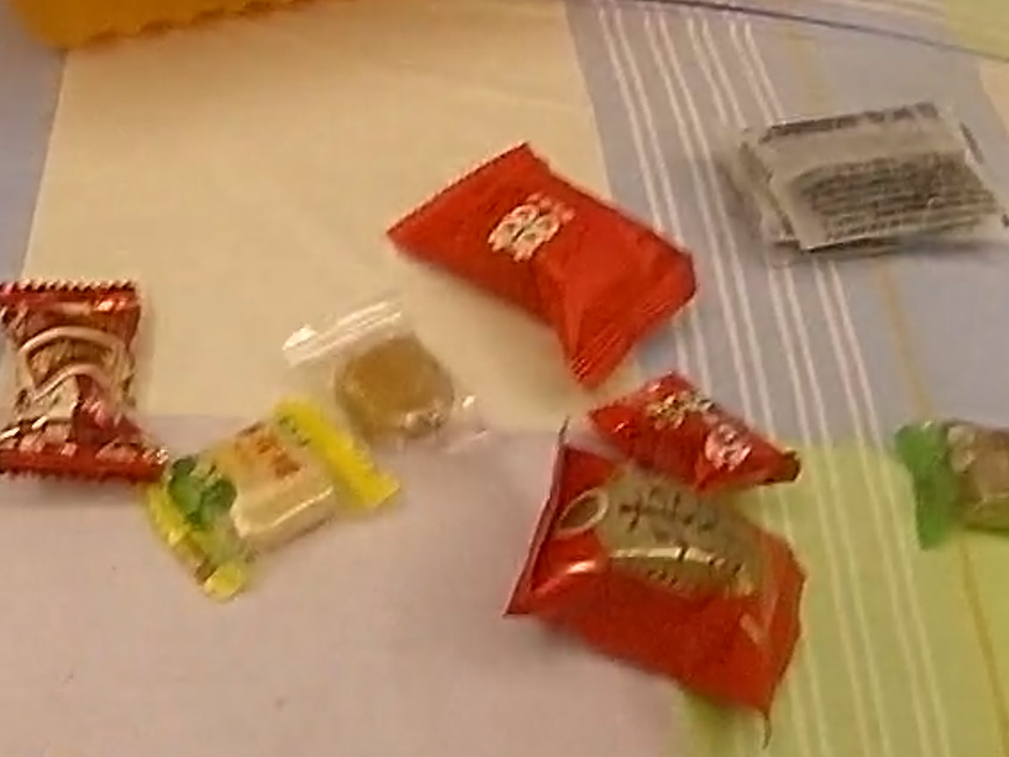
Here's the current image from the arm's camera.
the red packet near (640,561) width - 3.5 cm
the red packet near (640,561) z-depth - 24.2 cm
range to the red candy near (520,231) - 30.1 cm
